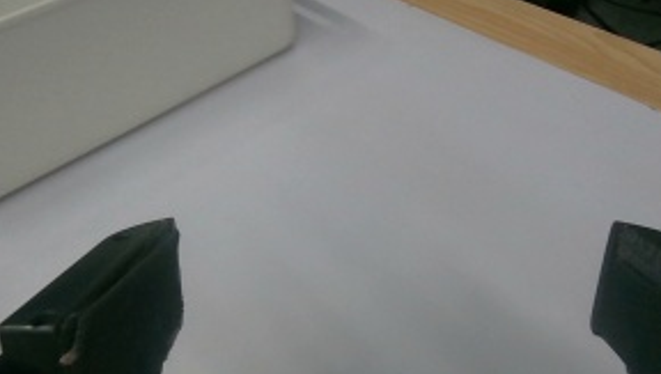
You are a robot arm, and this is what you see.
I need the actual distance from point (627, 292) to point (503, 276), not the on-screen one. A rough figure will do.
~16 centimetres.

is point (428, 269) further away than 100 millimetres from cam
Yes.

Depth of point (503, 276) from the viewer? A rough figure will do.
~23 centimetres.

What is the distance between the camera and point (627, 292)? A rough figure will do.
~8 centimetres.

